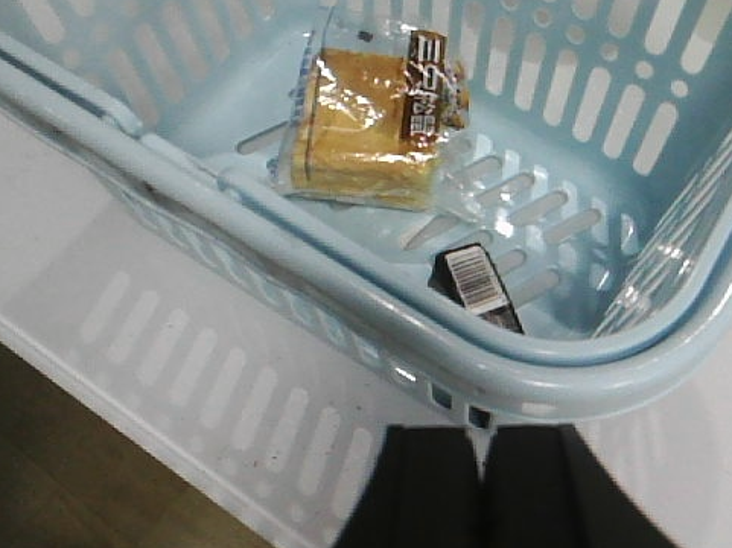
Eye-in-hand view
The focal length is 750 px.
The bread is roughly 8.4 centimeters across.
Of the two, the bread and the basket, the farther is the bread.
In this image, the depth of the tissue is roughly 34.1 centimeters.
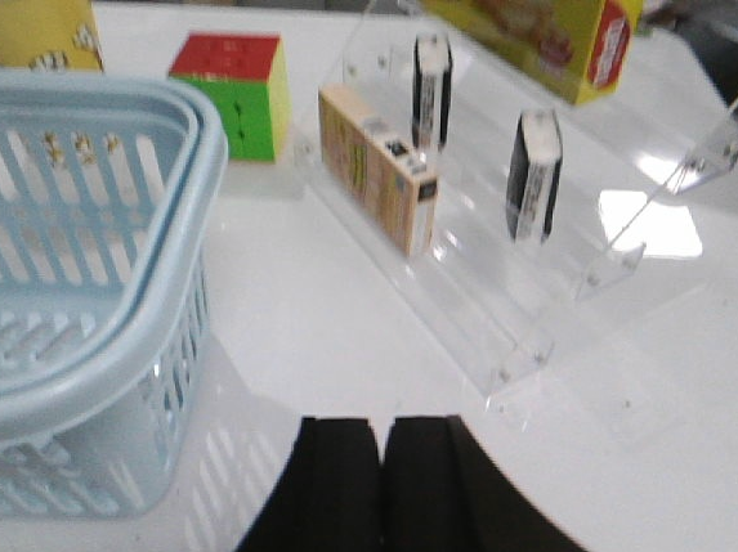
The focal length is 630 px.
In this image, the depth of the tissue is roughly 39.8 centimeters.
